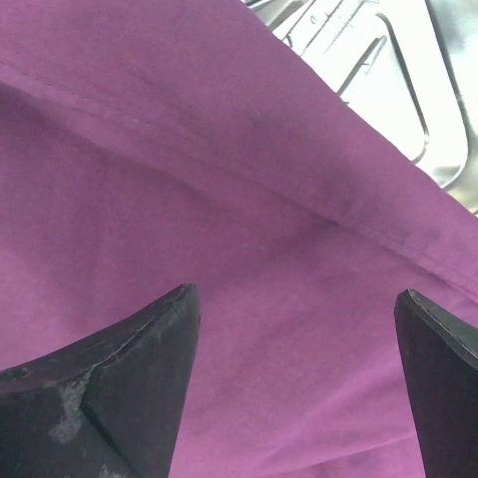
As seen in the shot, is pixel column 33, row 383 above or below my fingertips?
below

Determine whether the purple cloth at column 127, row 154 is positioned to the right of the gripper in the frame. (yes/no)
no

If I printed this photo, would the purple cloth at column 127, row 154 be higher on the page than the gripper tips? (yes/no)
yes

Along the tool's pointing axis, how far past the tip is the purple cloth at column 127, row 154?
4.8 centimeters

